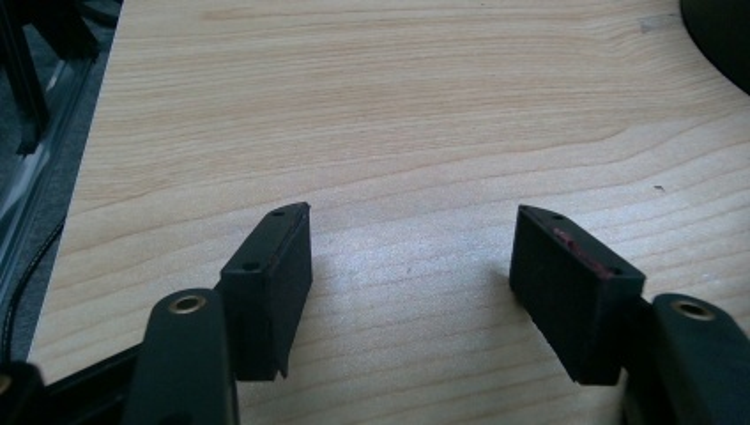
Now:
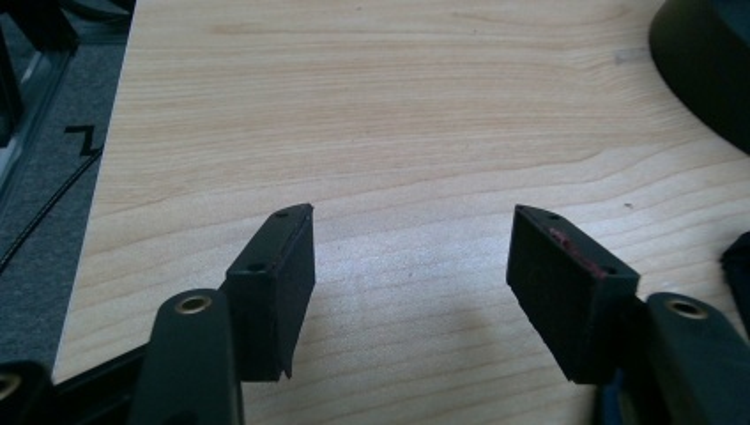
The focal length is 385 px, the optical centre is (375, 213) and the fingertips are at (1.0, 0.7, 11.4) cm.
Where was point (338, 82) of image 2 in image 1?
[334, 64]
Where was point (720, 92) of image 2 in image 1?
out of view
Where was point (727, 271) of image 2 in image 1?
out of view
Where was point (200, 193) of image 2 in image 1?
[184, 186]
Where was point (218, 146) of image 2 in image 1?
[205, 135]
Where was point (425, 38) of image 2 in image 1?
[427, 14]
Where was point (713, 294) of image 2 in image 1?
out of view
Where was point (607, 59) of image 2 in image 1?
[632, 27]
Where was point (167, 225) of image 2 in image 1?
[148, 221]
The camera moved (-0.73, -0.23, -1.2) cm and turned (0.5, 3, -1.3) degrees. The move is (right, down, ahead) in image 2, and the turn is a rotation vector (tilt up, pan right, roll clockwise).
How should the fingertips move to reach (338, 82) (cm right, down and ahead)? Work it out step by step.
Match in image 1: (334, 64)
Lens distortion: small
Without the rotation = (334, 64) rotated by (-0.5, -3, 1.3) degrees = (317, 66)
Disparity in x = 317 - 338 = -21 px
Pixels from centre = 317 - 375 = -58 px
Depth = (focal length * move right - pixels from centre * move ahead) / disparity = (385 * (-0.73) - (-58) * (-1.2)) / (-21) = (-281.05 - 69.6) / (-21) = -350.65 / (-21) = 16.7 cm
Right of the camera = (x - centre x) * depth / focal length = (338 - 375) * 16.7 / 385 = -1.6 cm
Down from the camera = (y - centre y) * depth / focal length = (82 - 213) * 16.7 / 385 = -5.7 cm
From the fingertips = (right, down, depth) - fingertips = (-1.6, -5.7, 16.7) - (1.0, 0.7, 11.4) = (-2.6, -6.4, 5.3) cm
Is that point where the fingertips would close? no
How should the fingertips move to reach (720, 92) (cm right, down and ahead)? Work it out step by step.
Match in image 1: out of view, so can't triangulate
Depth by eye ~ 15.5 cm
Right of the camera = (x - centre x) * depth / focal length = (720 - 375) * 15.5 / 385 = 13.9 cm
Down from the camera = (y - centre y) * depth / focal length = (92 - 213) * 15.5 / 385 = -4.9 cm
From the fingertips = (right, down, depth) - fingertips = (13.9, -4.9, 15.5) - (1.0, 0.7, 11.4) = (12.9, -5.6, 4.1) cm
Is that point where the fingertips would close? no
